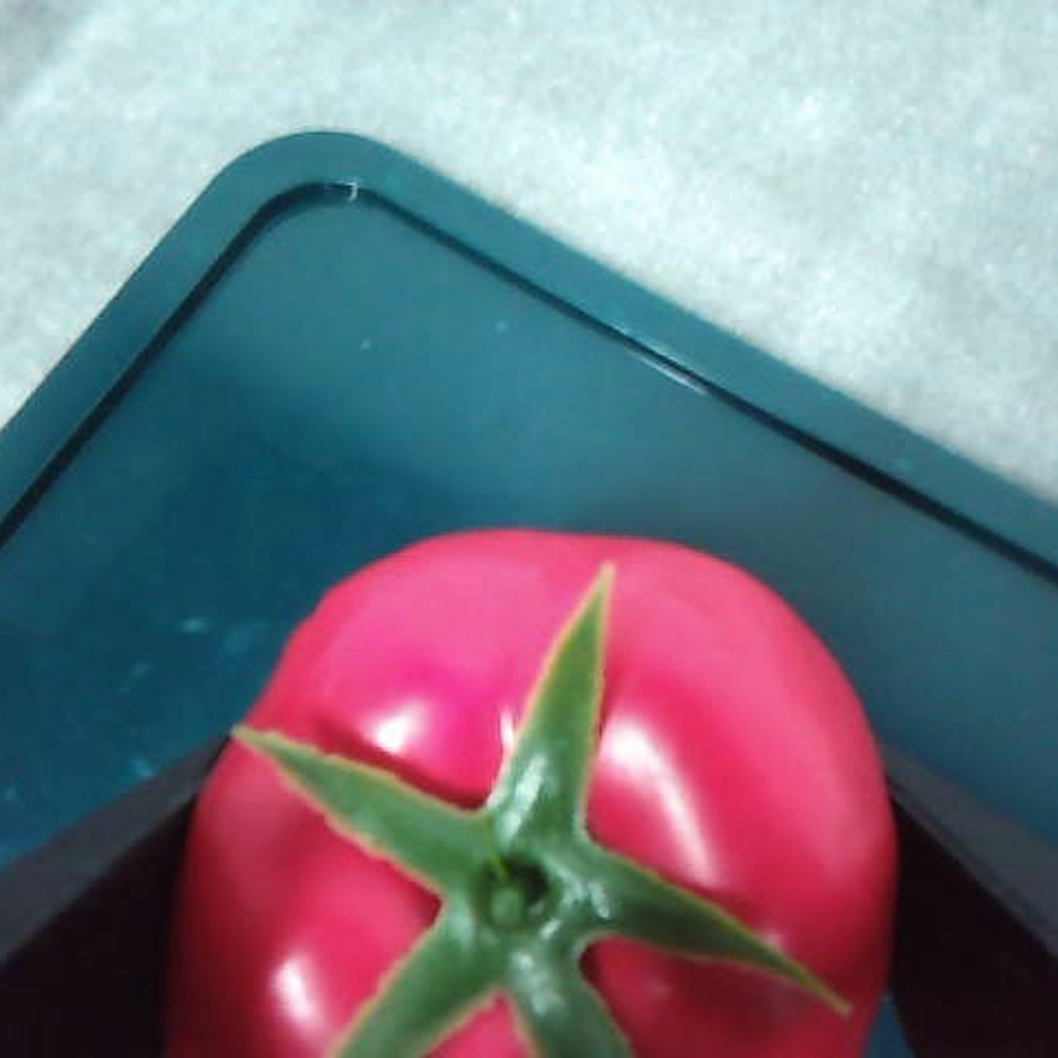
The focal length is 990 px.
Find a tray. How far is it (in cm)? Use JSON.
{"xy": [146, 552], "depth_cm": 17.6}
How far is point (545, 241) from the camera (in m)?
0.186
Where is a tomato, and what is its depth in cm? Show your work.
Pixel: (695, 728)
Edge pixels: (201, 794), (887, 794)
Size in pixels = 887 - 201 = 686 px
Actual size ≈ 6.8 cm
Depth = focal length * actual size / size in pixels = 990 * 6.8 / 686 = 9.8 cm
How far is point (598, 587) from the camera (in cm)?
9.5
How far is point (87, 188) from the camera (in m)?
0.203
